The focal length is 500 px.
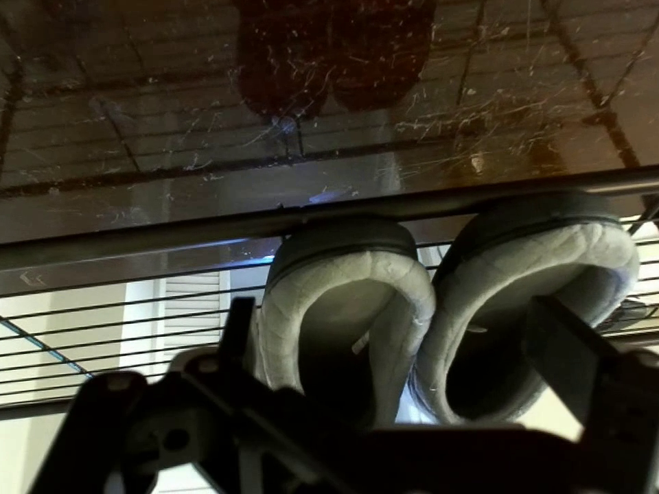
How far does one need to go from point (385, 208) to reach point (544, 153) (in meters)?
0.296

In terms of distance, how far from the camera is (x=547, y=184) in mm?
264

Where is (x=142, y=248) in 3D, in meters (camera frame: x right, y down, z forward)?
(-0.096, 0.001, 0.252)

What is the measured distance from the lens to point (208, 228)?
255mm

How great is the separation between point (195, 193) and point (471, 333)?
284 millimetres

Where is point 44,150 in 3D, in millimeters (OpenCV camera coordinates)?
(-233, -79, 400)

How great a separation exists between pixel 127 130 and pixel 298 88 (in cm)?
14.1

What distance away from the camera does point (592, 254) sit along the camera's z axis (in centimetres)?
23.1

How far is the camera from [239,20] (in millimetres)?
324

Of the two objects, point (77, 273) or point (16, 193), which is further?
point (77, 273)

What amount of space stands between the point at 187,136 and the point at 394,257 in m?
0.245

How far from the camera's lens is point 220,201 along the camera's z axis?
1.620ft

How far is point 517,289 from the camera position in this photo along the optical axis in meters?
0.287

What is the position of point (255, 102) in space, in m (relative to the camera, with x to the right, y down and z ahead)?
(-0.058, -0.112, 0.388)

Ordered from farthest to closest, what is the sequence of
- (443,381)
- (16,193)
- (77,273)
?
(77,273), (16,193), (443,381)

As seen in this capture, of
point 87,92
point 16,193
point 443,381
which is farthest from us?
point 16,193

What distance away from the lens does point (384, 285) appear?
0.265 m

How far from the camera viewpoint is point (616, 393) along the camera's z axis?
99mm

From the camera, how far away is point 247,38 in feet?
1.109

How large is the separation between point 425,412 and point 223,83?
272mm

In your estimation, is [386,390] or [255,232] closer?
[255,232]

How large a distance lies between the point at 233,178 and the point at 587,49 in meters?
0.304
